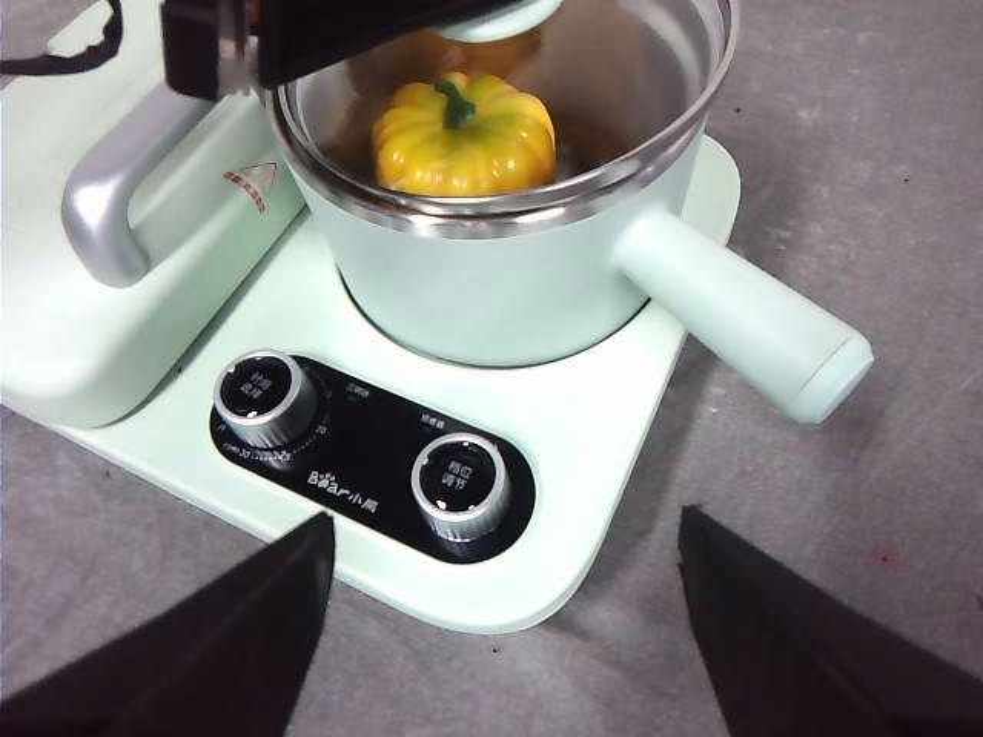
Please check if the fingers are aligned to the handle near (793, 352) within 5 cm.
no
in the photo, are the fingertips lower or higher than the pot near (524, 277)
In the photo, the fingertips appear lower than the pot near (524, 277).
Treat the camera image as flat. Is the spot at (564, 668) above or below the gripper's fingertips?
In the camera image, the spot at (564, 668) is below the gripper's fingertips.
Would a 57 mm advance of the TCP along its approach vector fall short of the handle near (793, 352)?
yes
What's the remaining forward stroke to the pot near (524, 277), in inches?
The pot near (524, 277) is 4.8 in ahead.
